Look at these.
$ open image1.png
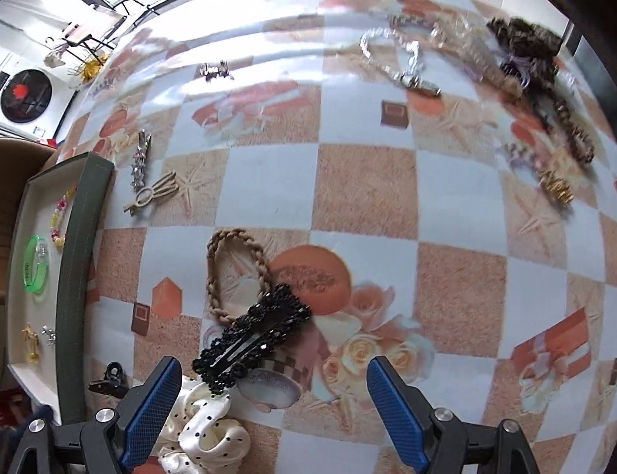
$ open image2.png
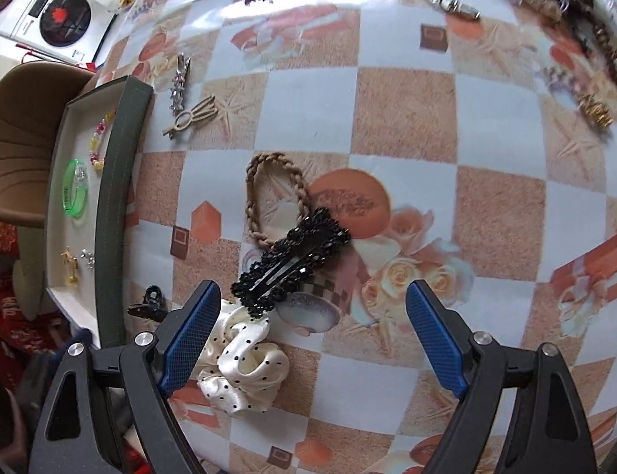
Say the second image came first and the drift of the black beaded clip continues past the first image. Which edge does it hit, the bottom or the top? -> The bottom.
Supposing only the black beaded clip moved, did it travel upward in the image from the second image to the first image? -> No.
